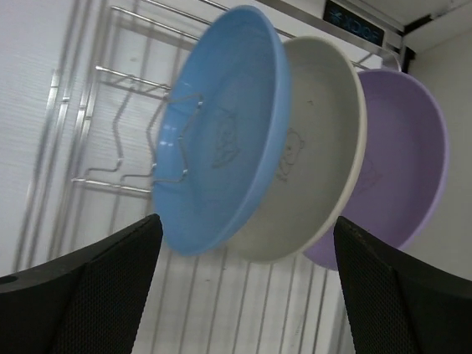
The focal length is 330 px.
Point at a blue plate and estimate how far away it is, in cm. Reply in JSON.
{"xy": [218, 132], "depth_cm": 28.7}
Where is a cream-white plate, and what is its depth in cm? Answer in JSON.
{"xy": [323, 166], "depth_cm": 25.9}
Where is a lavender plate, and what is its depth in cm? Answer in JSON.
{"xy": [407, 157], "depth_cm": 29.0}
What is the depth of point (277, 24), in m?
0.41
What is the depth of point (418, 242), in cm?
47.8
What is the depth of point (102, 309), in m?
0.09
